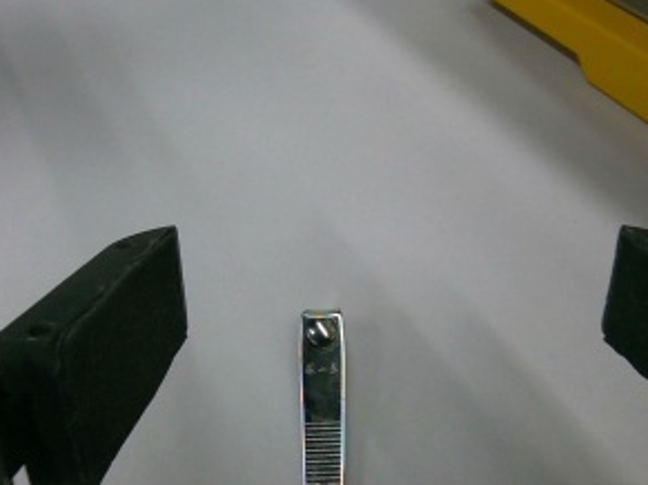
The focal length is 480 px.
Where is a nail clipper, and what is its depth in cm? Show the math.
Position in the image: (321, 397)
Edges: (303, 397), (344, 397)
Size in the image = 344 − 303 = 41 px
Actual size ≈ 1.0 cm
Depth = focal length × actual size / size in the image = 480 × 1.0 / 41 = 11.7 cm
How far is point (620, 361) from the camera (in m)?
0.132
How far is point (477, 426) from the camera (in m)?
0.125
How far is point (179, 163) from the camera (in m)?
0.184
